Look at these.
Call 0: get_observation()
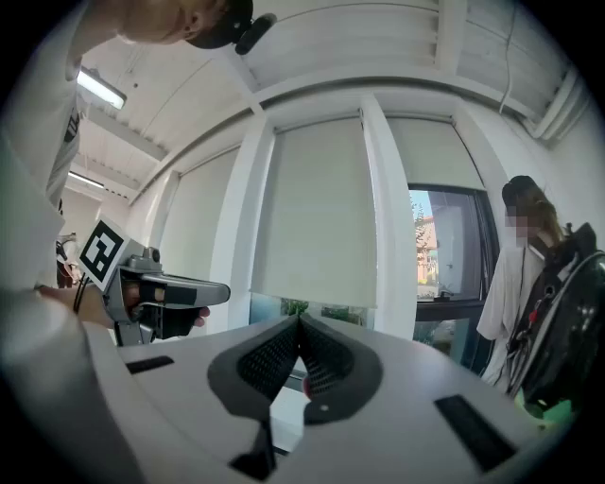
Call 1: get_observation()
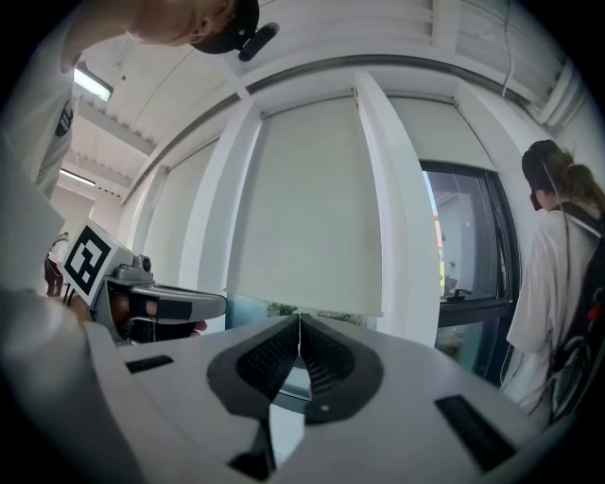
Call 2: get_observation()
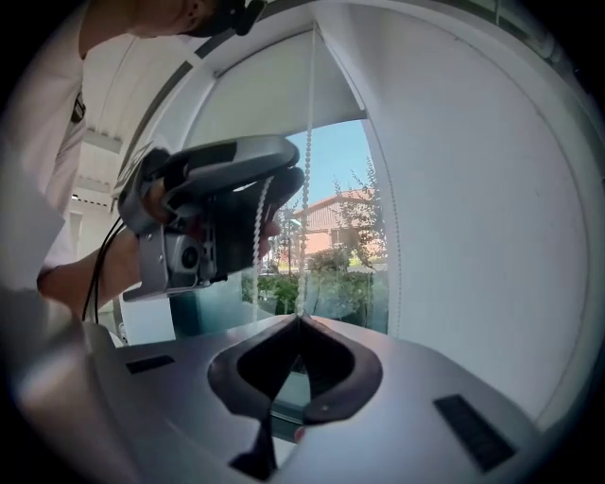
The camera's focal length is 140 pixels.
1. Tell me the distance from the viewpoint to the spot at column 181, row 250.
around 97 mm
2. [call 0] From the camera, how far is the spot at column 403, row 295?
around 415 mm
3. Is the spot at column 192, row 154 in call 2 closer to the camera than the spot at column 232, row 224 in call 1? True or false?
true
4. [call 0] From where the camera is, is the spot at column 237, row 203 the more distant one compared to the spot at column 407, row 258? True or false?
true
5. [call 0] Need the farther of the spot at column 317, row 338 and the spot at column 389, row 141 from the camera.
the spot at column 389, row 141
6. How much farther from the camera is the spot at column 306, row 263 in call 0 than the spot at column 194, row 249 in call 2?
635 mm
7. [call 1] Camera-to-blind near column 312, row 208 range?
around 603 mm
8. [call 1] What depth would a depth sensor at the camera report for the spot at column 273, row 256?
around 613 mm
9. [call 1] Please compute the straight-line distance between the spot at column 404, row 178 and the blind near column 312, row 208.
around 366 mm
